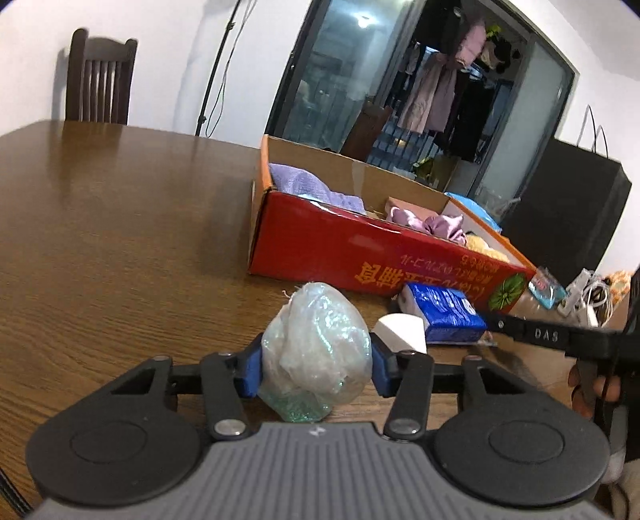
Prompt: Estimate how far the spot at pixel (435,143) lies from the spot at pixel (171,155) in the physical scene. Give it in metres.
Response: 3.380

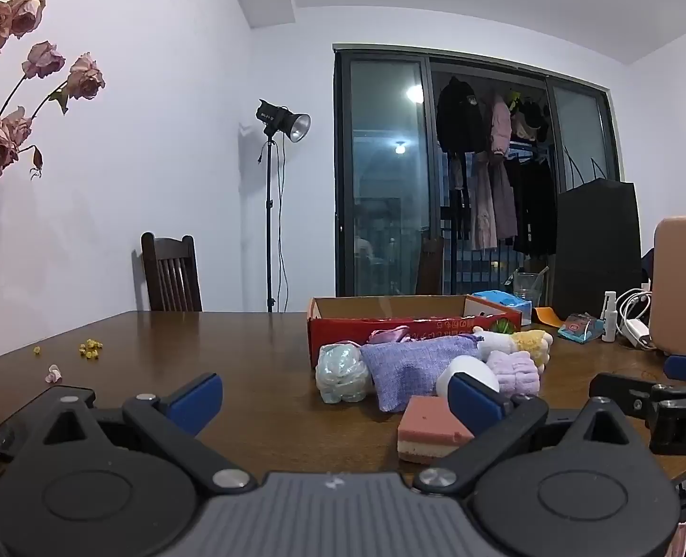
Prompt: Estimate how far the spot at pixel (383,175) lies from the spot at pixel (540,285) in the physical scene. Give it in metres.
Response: 1.625

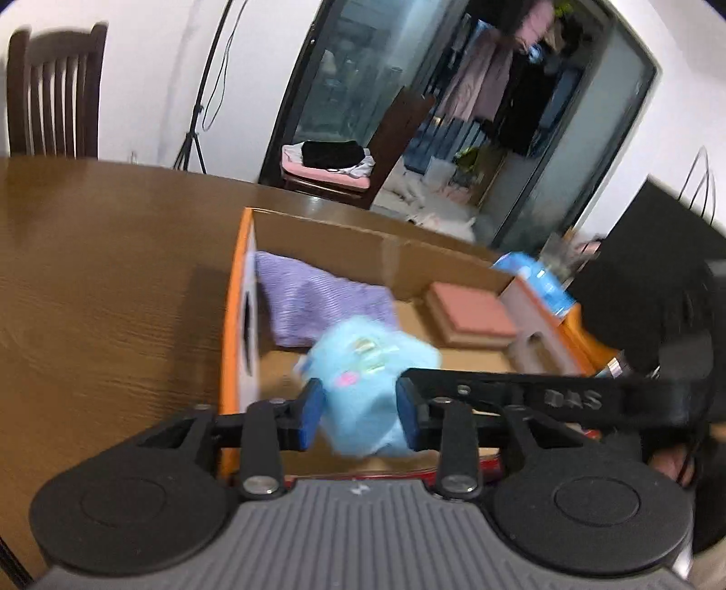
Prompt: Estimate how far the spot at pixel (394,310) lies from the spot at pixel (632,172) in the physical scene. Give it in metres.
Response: 2.741

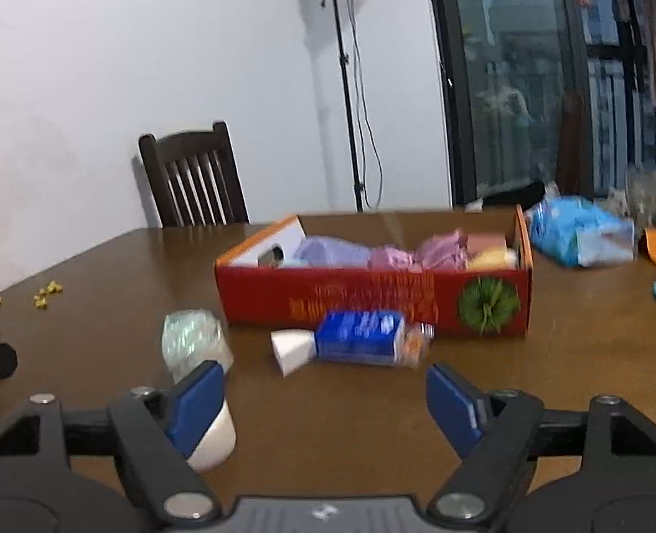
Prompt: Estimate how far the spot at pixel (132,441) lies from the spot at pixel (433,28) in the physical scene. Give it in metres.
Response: 2.082

